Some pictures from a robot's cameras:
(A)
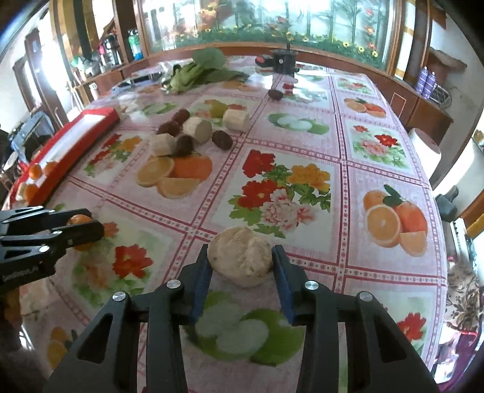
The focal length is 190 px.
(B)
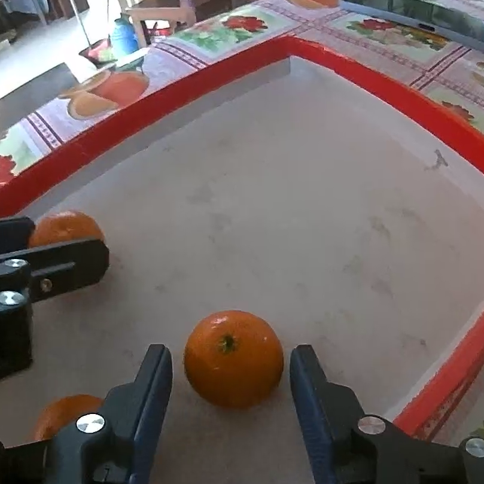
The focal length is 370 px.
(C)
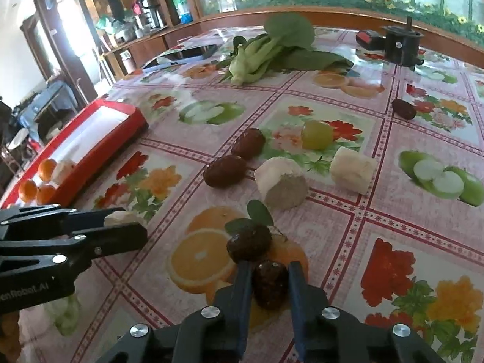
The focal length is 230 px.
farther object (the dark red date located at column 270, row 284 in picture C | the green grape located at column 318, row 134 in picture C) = green grape
